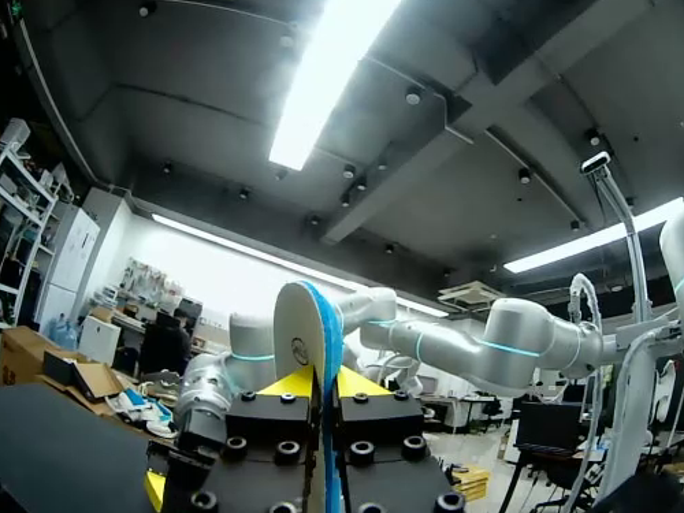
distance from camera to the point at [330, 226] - 450.5 centimeters
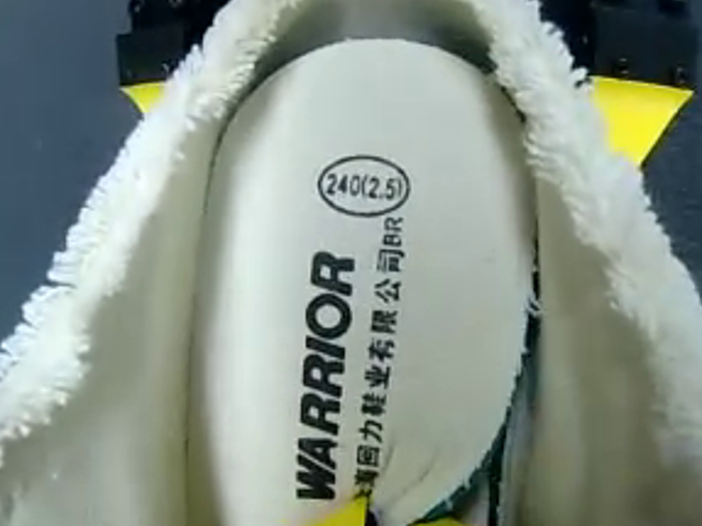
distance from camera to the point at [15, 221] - 14.6 centimeters
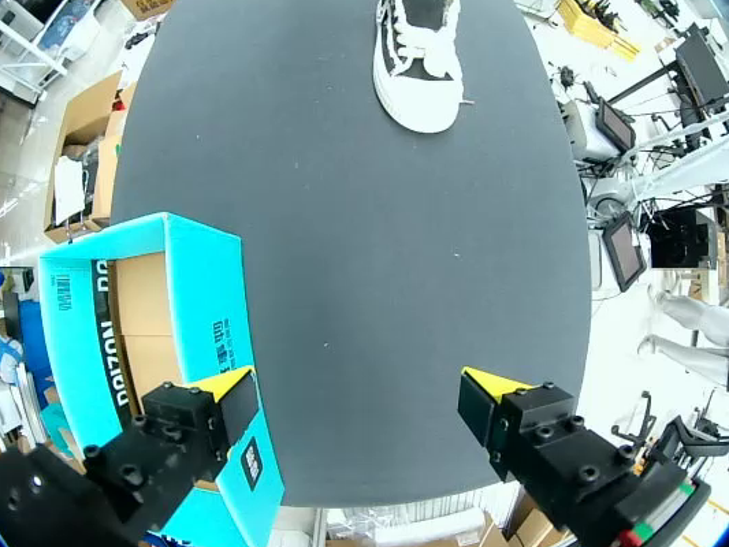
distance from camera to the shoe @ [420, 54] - 24.2 centimeters
